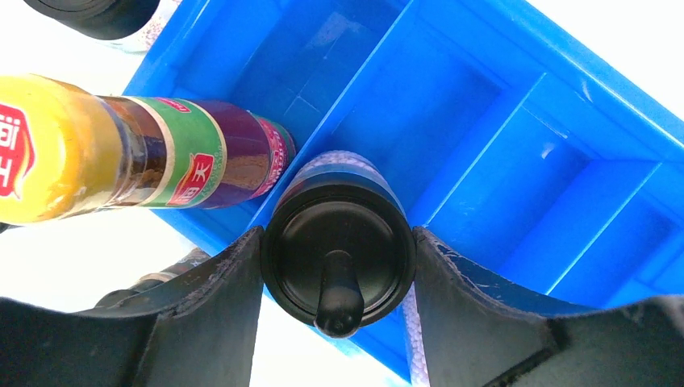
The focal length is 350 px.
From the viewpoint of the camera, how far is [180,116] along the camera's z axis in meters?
0.115

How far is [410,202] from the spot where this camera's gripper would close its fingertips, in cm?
12.1

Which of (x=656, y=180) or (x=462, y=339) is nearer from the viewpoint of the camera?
(x=462, y=339)

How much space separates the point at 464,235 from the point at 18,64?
1.209ft

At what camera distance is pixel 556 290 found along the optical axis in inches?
10.19

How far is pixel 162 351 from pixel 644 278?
1.027ft

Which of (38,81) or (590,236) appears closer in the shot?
(38,81)

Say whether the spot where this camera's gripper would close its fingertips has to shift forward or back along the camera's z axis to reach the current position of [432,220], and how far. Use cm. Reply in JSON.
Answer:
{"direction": "forward", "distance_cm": 10.7}

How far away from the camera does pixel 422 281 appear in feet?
0.387

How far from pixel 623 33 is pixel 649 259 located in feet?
0.537

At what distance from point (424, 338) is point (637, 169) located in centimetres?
17.7

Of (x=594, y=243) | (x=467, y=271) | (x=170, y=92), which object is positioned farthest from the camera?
(x=594, y=243)

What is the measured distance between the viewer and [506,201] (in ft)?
0.830

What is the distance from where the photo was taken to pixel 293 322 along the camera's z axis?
27.8 centimetres

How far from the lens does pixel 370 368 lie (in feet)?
0.638

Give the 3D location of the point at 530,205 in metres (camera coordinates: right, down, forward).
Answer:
(0.137, 0.008, 0.252)

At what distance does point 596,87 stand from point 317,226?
0.506 ft

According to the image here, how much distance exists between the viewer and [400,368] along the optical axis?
0.195 meters

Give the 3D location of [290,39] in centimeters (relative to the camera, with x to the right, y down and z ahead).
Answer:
(-3.8, -11.3, 25.0)

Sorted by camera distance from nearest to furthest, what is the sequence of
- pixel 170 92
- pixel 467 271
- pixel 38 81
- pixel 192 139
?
pixel 38 81 < pixel 467 271 < pixel 192 139 < pixel 170 92

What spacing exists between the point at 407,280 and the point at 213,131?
93mm

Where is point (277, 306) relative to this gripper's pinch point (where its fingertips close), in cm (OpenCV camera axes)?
(-5.1, 7.2, 12.8)

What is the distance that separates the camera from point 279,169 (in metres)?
0.198

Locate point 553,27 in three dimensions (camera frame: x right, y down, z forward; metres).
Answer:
(0.101, -0.080, 0.164)

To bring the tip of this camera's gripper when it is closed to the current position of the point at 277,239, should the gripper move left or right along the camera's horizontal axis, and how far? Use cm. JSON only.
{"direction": "left", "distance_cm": 2.4}

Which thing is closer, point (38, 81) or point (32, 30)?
point (38, 81)

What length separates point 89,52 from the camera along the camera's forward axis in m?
0.266
